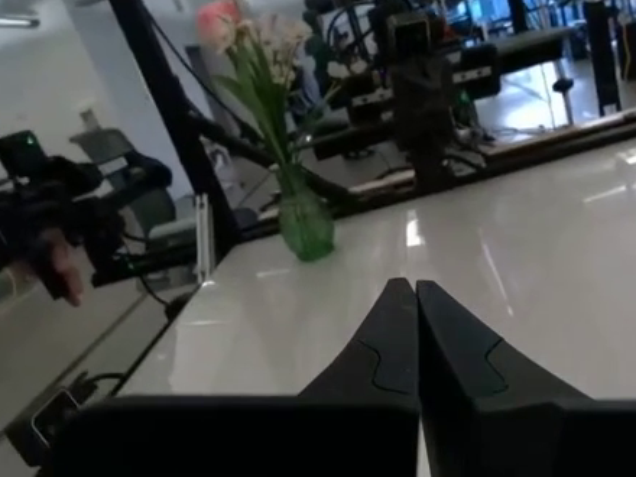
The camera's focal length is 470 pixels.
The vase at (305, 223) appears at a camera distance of 24.4 inches.
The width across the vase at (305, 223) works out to 2.6 inches.
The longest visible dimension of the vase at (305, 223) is 5.2 inches.
